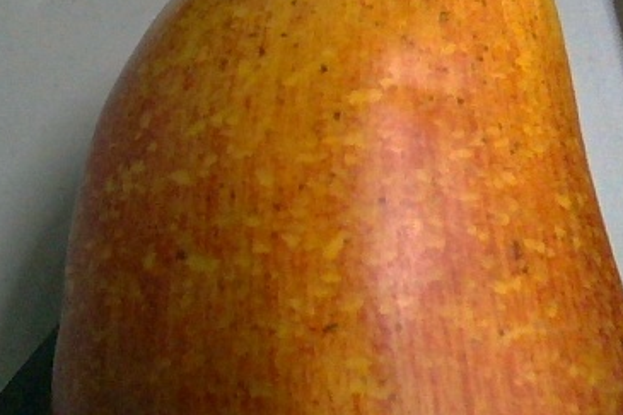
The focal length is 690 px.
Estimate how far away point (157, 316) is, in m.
0.056
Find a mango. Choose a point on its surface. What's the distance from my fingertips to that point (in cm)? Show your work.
Where the fingertips would meet: at (314, 286), depth ≈ 10.0 cm
Mango: at (374, 255), depth ≈ 5.4 cm
Ahead = object depth − fingertip depth = 5.4 − 10.0 = -4.6 cm
Right of the fingertips ≈ 0.1 cm
Down from the fingertips ≈ -1.3 cm
Total distance = √(ahead² + right² + down²) = √((-4.6)² + 0.1² + (-1.3)²) = 4.8 cm
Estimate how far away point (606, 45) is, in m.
0.126
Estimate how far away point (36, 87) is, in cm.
12.2
